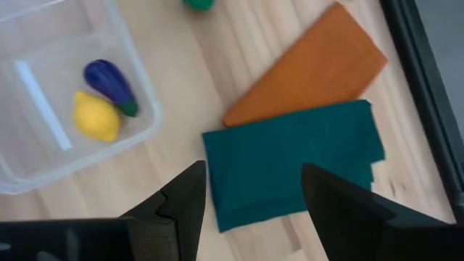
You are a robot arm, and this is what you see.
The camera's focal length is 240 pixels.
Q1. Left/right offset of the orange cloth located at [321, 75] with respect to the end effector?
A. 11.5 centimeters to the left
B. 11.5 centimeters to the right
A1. B.

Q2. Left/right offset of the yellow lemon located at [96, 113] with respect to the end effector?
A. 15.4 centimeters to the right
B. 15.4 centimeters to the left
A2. B.

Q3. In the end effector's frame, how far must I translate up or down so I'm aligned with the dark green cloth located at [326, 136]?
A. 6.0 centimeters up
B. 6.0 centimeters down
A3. B.

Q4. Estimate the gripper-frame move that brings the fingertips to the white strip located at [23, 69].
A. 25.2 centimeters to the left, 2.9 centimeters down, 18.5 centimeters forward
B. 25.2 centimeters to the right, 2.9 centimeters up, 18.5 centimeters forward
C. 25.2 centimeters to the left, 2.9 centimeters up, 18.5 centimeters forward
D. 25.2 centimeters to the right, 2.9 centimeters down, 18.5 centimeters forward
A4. C.

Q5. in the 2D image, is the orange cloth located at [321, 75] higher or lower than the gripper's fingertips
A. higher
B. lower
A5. A.

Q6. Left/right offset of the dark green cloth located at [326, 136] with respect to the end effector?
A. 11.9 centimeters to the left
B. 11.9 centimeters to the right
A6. B.

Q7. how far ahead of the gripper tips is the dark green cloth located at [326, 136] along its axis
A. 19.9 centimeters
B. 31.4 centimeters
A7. A.

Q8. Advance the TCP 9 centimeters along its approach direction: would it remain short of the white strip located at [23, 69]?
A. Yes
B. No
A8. A.

